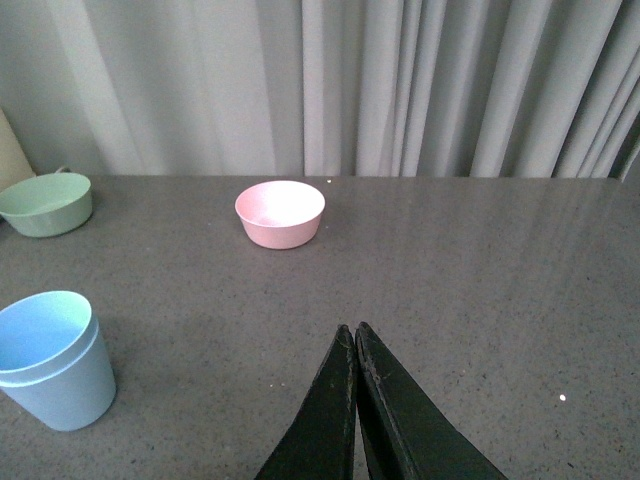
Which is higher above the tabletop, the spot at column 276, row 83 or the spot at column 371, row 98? The spot at column 276, row 83.
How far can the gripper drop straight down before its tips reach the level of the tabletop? 237 mm.
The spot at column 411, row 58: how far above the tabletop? 201 mm.
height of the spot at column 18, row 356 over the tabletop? 60 mm.
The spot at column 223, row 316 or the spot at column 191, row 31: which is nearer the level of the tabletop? The spot at column 223, row 316.
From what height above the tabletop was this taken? 313 mm.
